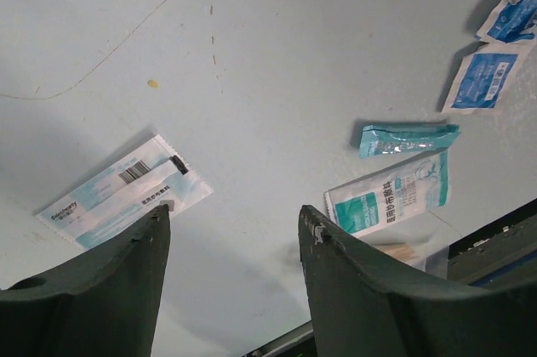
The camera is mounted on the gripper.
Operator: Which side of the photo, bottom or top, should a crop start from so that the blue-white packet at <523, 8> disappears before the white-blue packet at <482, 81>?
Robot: top
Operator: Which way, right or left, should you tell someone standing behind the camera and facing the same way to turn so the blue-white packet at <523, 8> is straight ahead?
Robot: right
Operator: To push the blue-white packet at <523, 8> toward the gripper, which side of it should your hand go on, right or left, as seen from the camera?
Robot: right
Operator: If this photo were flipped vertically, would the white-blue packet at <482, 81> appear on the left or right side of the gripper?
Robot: right
